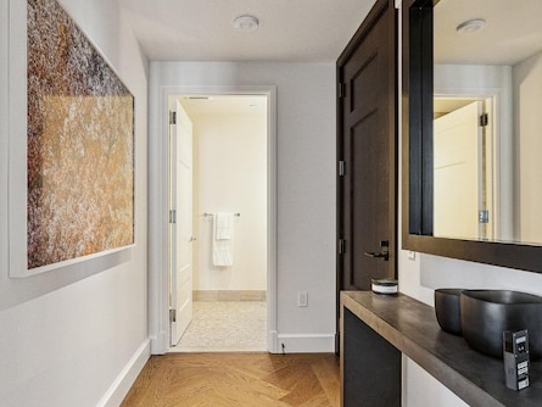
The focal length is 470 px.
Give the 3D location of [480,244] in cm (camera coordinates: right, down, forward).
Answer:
(65, 13, 150)

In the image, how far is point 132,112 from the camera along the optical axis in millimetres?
2816

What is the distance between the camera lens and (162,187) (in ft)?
11.4

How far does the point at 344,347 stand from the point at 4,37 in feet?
5.95

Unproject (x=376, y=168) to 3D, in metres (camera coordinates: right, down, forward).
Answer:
(0.59, -0.19, 2.68)

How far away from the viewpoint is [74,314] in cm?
183

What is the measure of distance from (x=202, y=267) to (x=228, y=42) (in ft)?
10.5

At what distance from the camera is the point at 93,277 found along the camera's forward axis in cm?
207

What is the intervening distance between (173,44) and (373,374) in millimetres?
2425

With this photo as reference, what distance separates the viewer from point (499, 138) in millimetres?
1454

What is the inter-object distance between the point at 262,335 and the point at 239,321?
0.58m

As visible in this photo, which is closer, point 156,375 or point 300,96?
point 156,375

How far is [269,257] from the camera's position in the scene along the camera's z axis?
11.7ft

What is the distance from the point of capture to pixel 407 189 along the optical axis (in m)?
2.04

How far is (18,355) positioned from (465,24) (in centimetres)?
182

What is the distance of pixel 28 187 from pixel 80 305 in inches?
29.1

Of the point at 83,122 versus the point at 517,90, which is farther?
the point at 83,122

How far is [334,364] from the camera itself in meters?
3.32

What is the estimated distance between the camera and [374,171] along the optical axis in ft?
8.95

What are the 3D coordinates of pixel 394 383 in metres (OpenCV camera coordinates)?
(0.58, 0.85, 2.22)

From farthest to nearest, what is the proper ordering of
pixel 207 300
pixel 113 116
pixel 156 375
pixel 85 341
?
pixel 207 300
pixel 156 375
pixel 113 116
pixel 85 341

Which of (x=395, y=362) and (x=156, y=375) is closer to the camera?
(x=395, y=362)

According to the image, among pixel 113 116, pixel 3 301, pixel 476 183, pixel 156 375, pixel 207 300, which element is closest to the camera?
pixel 3 301
